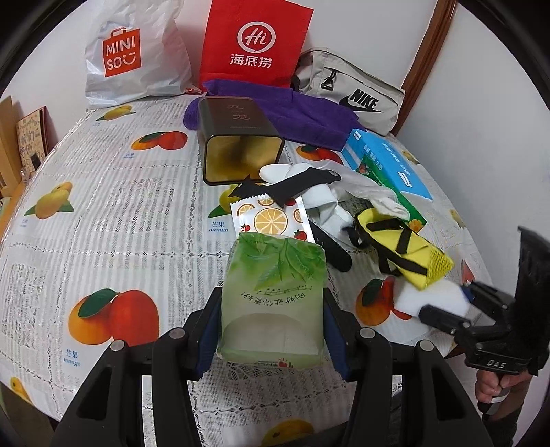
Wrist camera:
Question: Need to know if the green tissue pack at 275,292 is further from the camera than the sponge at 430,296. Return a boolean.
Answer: false

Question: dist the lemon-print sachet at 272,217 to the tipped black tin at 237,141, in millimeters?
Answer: approx 80 millimeters

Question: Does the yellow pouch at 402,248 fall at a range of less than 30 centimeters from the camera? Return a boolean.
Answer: true

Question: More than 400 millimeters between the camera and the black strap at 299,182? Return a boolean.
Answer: false

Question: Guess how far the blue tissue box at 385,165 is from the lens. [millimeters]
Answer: 245 millimeters.

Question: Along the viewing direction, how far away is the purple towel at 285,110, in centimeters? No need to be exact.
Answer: 39 centimeters from the camera.

